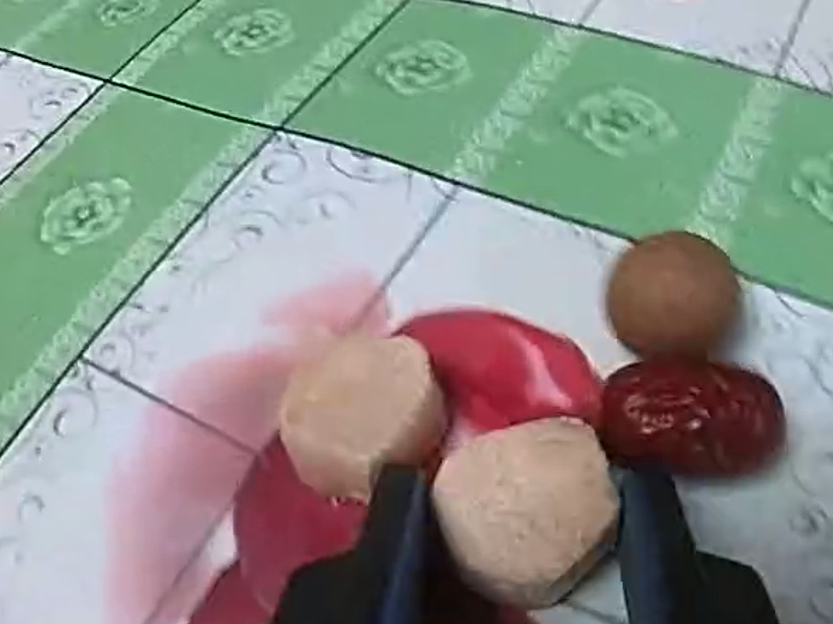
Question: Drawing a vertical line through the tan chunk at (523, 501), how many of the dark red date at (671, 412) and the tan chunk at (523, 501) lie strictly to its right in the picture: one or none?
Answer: One

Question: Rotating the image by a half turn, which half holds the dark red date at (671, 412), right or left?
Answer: Left

